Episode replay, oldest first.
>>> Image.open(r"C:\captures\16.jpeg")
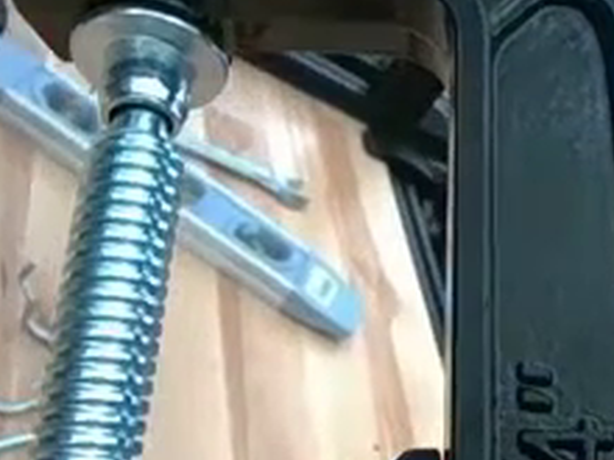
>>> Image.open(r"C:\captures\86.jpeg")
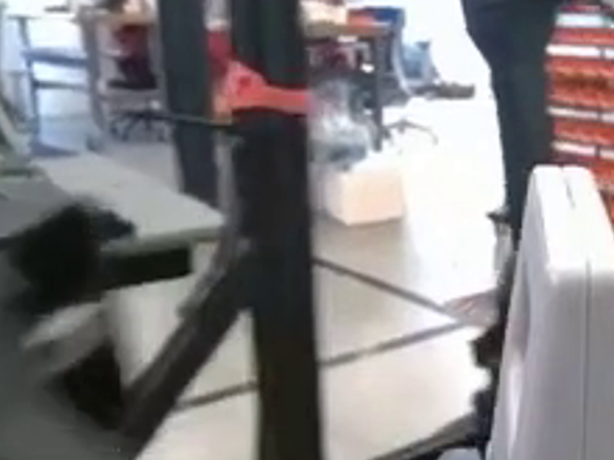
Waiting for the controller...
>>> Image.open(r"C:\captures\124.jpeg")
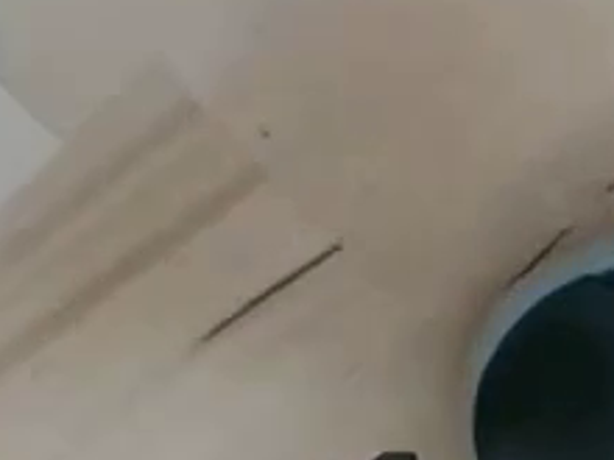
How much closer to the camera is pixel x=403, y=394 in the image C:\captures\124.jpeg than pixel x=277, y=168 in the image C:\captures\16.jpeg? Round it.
44 cm
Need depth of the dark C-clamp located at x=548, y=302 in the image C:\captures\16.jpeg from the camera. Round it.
around 10 cm
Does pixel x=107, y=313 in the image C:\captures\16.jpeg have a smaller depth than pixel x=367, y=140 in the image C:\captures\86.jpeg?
yes
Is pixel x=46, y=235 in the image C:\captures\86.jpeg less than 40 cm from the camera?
yes
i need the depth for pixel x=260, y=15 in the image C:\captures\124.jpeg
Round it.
around 12 cm
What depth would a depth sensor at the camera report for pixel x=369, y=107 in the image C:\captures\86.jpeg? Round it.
around 502 cm
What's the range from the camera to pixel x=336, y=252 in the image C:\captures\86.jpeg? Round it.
around 422 cm
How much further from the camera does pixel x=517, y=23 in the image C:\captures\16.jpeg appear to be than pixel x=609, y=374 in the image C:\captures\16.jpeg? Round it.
around 2 cm
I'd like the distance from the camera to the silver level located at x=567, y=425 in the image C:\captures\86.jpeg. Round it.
around 8 cm
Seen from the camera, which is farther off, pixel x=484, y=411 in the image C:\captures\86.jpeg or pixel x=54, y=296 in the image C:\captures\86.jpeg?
pixel x=484, y=411 in the image C:\captures\86.jpeg
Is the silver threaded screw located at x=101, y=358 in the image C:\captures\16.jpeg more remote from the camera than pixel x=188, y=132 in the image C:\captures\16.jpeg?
no
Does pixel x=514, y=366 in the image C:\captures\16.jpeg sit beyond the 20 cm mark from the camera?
no
